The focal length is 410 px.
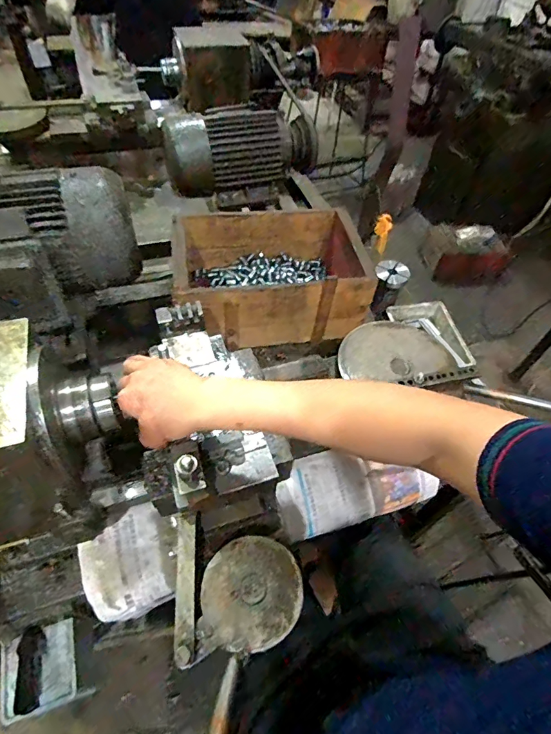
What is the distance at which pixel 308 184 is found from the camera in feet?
4.107

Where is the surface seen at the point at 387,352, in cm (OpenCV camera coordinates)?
(17.3, -2.3, 63.7)

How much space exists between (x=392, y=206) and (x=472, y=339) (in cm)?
100.2

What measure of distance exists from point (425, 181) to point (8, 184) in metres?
2.501

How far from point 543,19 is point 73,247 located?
249.4 centimetres

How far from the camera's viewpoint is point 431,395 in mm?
348

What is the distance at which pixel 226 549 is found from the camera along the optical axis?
433mm

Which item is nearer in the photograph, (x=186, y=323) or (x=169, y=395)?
(x=169, y=395)

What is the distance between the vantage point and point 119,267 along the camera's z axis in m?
0.681

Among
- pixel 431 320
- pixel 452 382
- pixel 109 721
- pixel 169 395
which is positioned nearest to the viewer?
pixel 169 395

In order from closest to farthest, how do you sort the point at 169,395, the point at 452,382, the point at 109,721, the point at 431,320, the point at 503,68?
the point at 169,395, the point at 452,382, the point at 431,320, the point at 109,721, the point at 503,68

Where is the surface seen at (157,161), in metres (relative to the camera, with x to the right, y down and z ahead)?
(-0.337, -0.587, 1.178)

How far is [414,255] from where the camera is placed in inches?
100.43

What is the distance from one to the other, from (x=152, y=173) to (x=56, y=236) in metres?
0.690

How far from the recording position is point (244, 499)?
47.6 cm

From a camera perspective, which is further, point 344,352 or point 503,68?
point 503,68

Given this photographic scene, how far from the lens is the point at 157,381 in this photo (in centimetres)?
39.0

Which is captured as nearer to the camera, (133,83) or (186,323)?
(186,323)

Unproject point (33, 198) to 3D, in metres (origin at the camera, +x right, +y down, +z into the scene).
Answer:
(-0.356, -0.249, 0.607)

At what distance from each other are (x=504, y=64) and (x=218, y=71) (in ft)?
5.739

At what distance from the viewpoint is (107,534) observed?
1.863ft

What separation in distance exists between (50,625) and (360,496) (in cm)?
47.2

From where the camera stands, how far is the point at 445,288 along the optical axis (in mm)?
2488
